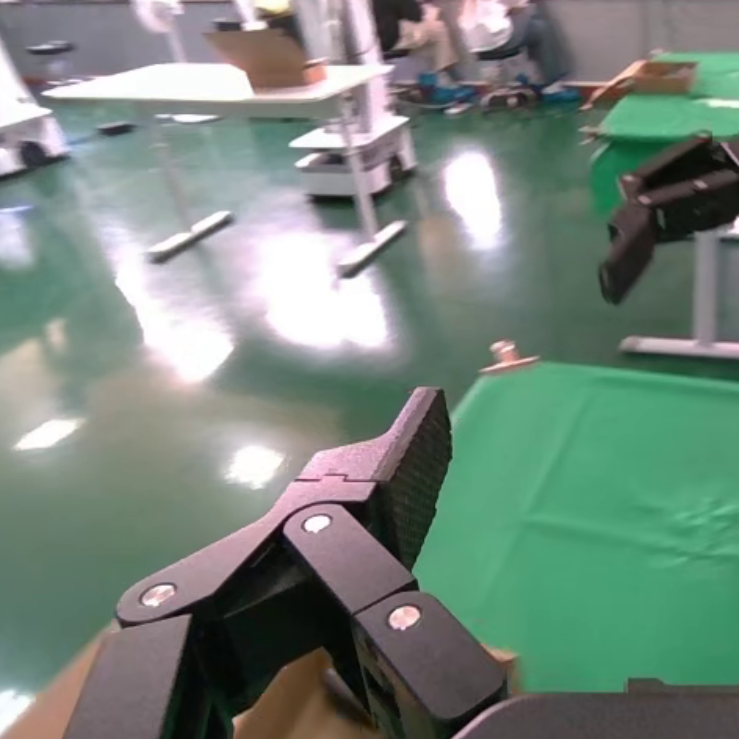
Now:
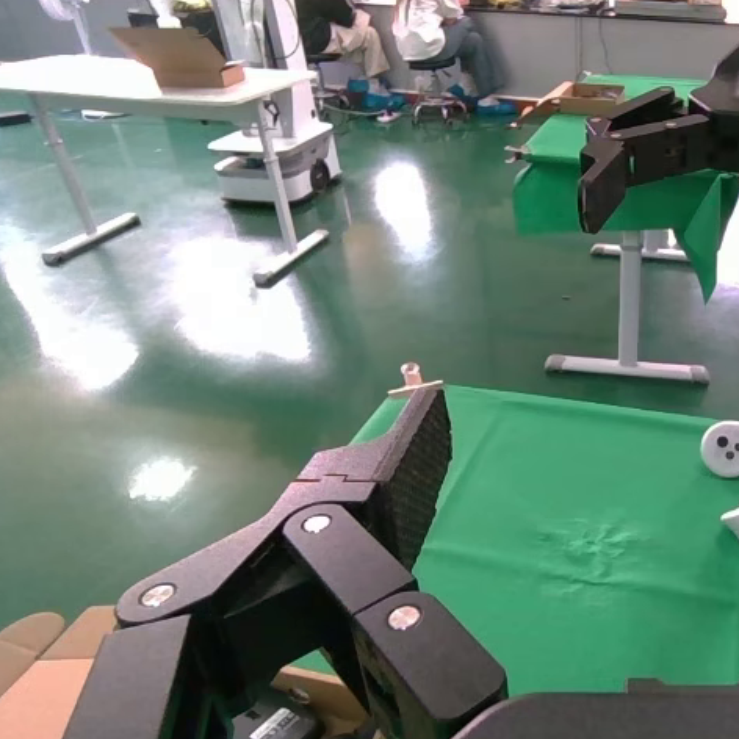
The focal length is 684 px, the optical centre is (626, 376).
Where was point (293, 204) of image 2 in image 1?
[373, 196]
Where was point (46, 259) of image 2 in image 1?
[149, 257]
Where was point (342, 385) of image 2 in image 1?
[421, 370]
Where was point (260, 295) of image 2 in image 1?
[343, 285]
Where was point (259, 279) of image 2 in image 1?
[341, 270]
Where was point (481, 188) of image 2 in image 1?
[549, 175]
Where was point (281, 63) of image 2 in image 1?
[358, 59]
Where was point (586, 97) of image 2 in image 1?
[658, 75]
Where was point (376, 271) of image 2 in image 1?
[450, 259]
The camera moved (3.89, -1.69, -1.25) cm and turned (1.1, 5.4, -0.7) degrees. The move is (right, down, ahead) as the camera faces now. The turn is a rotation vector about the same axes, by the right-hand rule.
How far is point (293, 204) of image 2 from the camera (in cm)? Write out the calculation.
In image 1: (373, 196)
Lens distortion: small
With the camera's turn undone = (373, 196) rotated by (-1.1, -5.4, 0.7) degrees = (301, 199)
Parallax in x = 301 - 293 = 8 px, too small to triangulate
Estimated depth ≈ 349.9 cm
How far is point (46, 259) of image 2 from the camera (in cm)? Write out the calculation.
In image 1: (149, 257)
Lens distortion: too large to triangulate
Estimated depth ≈ 282.3 cm
